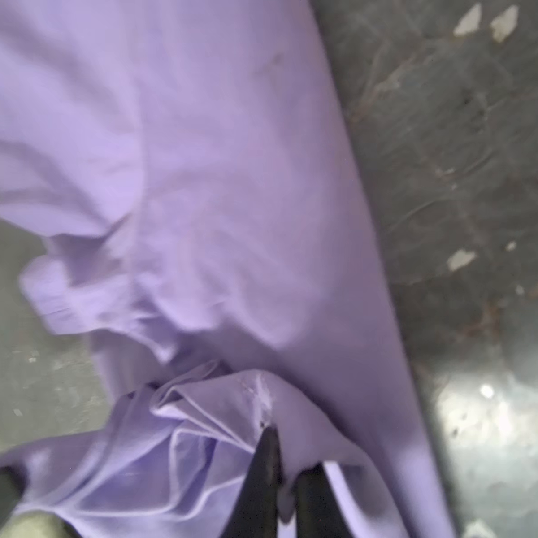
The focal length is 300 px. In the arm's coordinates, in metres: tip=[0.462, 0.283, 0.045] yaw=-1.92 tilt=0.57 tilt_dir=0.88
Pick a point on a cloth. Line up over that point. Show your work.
Cloth: pixel (169, 155)
Spot straight below the gripper: (310, 403)
Offset right in the image ≈ -0.059 m
Offset up in the image ≈ 0.082 m
Image right, in the arm's axes = (cos(yaw), sin(yaw)) = (cos(-1.92), sin(-1.92)) = (-0.342, -0.940)
Image up, in the arm's axes = (-sin(yaw), cos(yaw)) = (0.940, -0.342)
Move = offset right · image right + offset up · image up = -0.059 · (-0.342, -0.940) + 0.082 · (0.940, -0.342) = (0.097, 0.027) m
Goal = tip + move = (0.462, 0.283) + (0.097, 0.027) = (0.559, 0.310) m
Length of the move = √(0.097² + 0.027²) = 0.101 m
Lined up before the move (within 0.02 m)? 0.101 ≥ 0.02, so no
